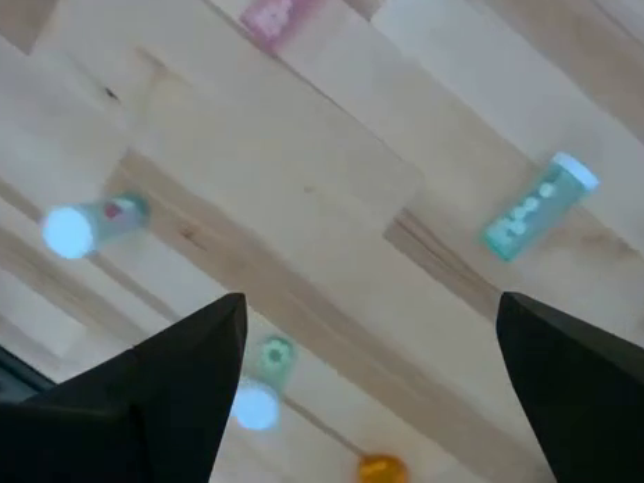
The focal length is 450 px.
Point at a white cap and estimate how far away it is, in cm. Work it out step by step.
Pixel: (68, 232)
Opposite edges: (61, 207), (74, 258)
Span in pixels = √((74 - 61)² + (258 - 207)²) = 53 px
True span ≈ 2.6 cm
Distance = focal length · true span / span in pixels = 450 · 2.6 / 53 = 22.1 cm
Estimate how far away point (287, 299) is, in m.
0.286
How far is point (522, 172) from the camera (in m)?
0.252
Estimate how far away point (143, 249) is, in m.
0.285
